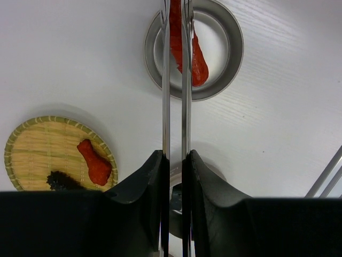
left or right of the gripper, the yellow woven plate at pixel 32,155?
left

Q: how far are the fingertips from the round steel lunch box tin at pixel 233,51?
177mm

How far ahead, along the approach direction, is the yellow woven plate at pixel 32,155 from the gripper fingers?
95mm

